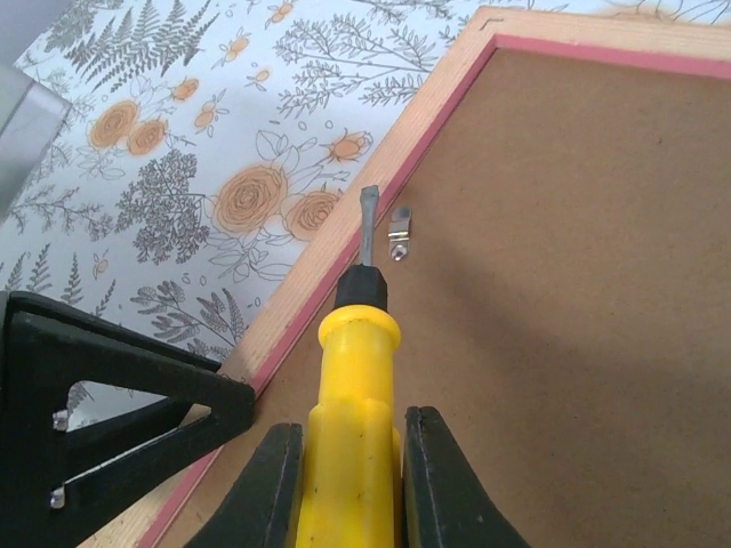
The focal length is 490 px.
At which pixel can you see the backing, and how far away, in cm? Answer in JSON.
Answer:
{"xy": [611, 285], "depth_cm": 15.6}

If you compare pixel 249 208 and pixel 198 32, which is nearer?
pixel 249 208

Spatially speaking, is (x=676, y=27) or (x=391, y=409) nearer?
(x=391, y=409)

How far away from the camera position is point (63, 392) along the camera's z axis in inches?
4.63

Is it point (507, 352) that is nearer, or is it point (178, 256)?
point (507, 352)

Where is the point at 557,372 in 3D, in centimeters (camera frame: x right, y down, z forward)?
(5.6, 2.9, 15.0)

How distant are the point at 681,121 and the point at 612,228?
0.047m

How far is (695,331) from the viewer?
0.472 feet

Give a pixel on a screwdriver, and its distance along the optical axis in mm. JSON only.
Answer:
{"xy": [358, 365], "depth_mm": 101}

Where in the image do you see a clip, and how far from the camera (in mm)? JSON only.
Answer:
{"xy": [399, 232], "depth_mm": 188}

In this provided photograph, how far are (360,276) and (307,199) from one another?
112 millimetres

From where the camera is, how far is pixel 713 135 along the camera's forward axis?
169 mm

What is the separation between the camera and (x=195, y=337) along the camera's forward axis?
210 mm

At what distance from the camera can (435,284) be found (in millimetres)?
175

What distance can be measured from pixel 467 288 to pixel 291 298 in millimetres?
63

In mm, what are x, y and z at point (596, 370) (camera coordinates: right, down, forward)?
(66, 28, 147)

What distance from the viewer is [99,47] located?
37.2 cm

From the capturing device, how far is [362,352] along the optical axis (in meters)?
0.103

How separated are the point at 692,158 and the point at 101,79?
367 mm

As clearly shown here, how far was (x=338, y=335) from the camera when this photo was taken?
10.8cm
